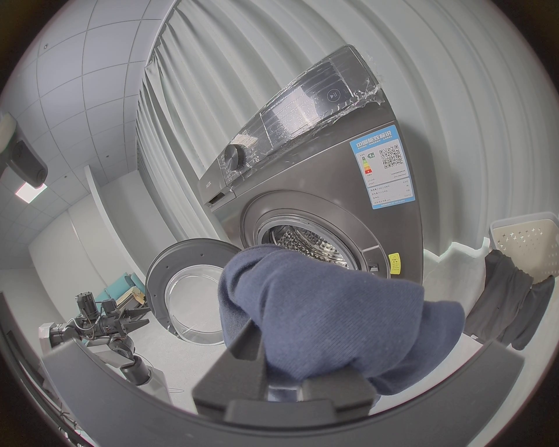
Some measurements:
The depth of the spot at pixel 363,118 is 0.157 m.
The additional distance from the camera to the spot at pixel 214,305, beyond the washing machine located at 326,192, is 0.238 m.
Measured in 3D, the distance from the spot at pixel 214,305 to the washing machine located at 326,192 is 0.533 m.
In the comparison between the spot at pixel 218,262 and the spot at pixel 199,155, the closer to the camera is the spot at pixel 218,262.
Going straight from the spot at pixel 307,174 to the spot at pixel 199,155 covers 1.372 m.
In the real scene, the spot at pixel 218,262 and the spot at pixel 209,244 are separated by 0.065 m, point to point.
